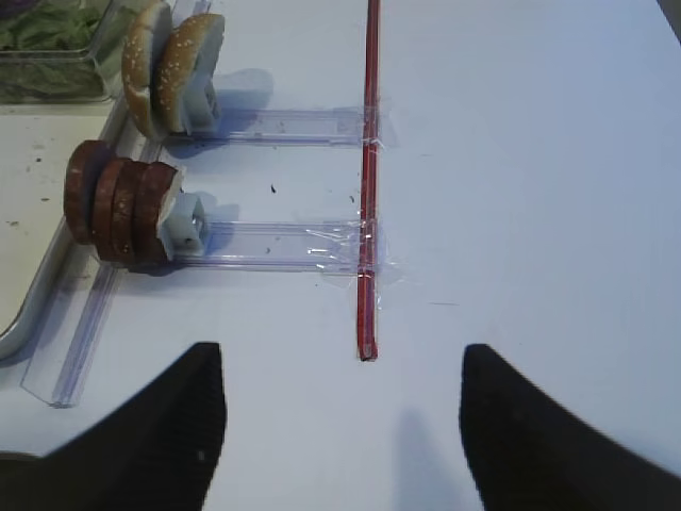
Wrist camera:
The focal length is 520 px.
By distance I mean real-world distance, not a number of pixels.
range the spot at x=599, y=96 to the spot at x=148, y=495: 0.432 metres
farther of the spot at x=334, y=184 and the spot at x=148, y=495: The spot at x=334, y=184
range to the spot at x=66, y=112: 0.405 metres
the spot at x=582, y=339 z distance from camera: 0.293 metres
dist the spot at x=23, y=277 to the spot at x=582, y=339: 0.329 metres
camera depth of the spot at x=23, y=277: 0.316 metres
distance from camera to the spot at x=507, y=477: 0.091 metres
